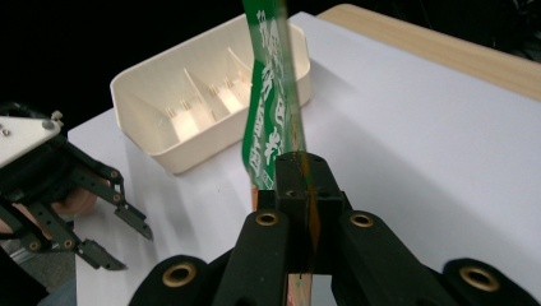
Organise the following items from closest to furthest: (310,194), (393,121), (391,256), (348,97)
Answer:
(391,256) → (310,194) → (393,121) → (348,97)

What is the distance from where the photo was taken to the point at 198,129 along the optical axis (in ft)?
1.309

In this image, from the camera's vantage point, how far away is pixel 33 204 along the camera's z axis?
0.228 metres

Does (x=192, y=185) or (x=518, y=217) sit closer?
(x=518, y=217)

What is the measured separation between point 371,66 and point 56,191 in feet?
1.316

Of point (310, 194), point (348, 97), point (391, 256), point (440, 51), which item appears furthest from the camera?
point (440, 51)

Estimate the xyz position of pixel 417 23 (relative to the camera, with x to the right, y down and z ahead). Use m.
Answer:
(0.694, -0.608, 1.293)

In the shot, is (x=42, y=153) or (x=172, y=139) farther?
(x=172, y=139)

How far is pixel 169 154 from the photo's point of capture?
0.312 meters

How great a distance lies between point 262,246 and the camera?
6.0cm

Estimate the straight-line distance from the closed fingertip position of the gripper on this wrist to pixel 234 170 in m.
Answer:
0.230

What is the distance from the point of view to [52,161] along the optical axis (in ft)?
0.775

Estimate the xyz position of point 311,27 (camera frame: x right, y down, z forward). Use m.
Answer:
(0.079, -0.235, 0.519)

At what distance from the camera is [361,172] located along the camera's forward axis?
0.288 m

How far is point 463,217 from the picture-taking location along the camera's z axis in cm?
23.4

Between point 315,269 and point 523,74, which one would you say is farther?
point 523,74

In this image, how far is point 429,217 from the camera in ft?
0.790

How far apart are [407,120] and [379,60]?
0.131 metres

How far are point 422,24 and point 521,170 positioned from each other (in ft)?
4.248

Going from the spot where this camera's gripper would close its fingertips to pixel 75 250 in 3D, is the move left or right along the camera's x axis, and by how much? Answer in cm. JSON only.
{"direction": "left", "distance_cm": 16.7}

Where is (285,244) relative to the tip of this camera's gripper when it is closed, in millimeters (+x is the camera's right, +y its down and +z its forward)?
(-6, 14, -51)

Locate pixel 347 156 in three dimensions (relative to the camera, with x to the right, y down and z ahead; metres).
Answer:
(0.086, 0.004, 0.306)

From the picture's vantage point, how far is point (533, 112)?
28.2cm

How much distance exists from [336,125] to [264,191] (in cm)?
26.3

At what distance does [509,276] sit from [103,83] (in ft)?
3.850

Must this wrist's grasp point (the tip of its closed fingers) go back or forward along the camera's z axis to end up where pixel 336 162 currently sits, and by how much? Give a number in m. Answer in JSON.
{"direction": "forward", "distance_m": 0.192}

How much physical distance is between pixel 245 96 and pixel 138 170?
0.608 ft
